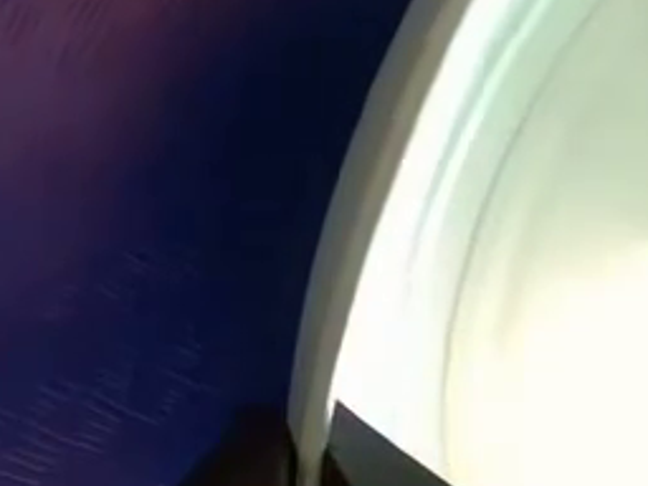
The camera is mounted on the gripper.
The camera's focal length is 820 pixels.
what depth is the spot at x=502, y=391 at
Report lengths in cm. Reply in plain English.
It's 12.3cm away.
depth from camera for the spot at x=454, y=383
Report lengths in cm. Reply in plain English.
About 12.0cm.
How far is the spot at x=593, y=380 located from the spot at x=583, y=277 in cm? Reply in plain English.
It comes to 1.7cm.
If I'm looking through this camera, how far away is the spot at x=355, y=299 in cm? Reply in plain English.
About 9.9cm from the camera.
